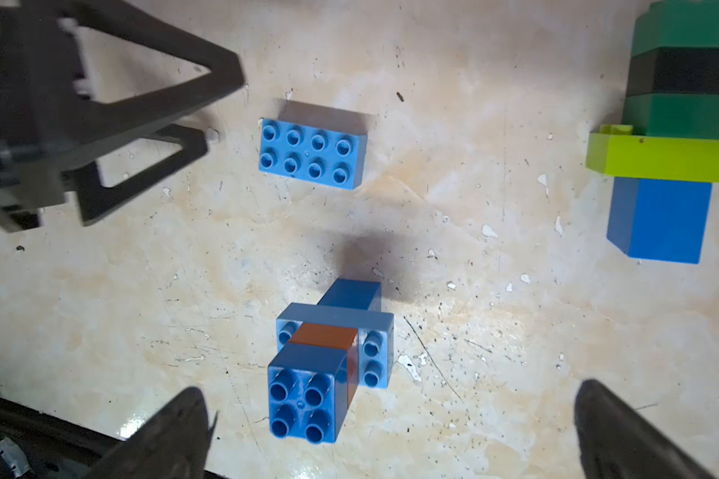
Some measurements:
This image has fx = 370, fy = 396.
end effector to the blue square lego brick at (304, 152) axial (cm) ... 15.2
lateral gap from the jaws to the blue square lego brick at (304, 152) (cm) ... 5.4 left
